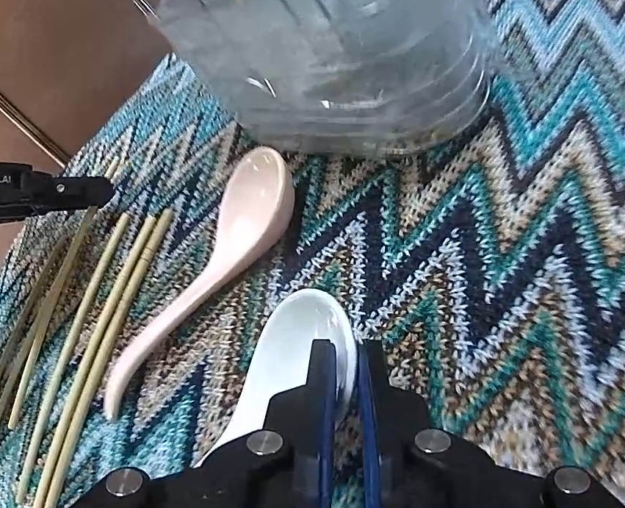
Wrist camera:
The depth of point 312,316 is 0.147 meters.
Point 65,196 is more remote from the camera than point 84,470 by 0.074 meters.
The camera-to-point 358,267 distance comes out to 0.170 meters.
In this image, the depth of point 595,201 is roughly 0.134 meters.
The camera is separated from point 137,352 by 0.196 meters.
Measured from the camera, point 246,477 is 0.069 meters away.
